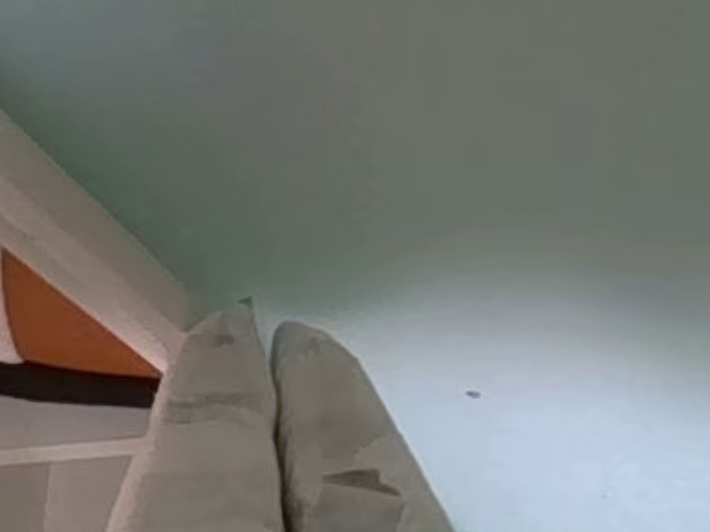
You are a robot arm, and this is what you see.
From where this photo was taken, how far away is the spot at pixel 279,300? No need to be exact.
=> 0.19 meters
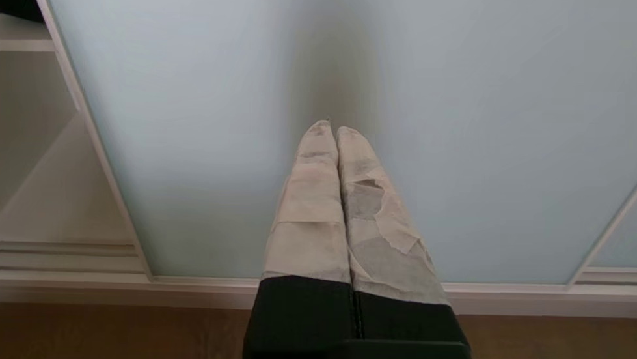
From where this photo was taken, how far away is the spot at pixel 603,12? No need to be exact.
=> 0.48 meters
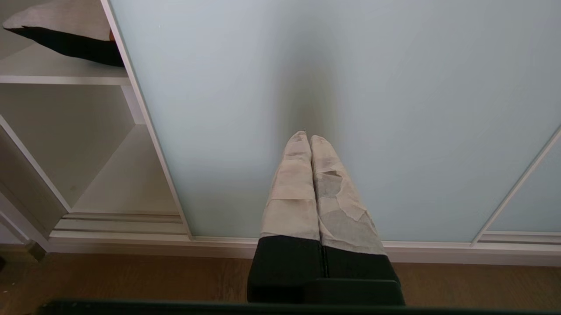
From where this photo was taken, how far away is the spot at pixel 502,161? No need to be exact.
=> 0.61 meters
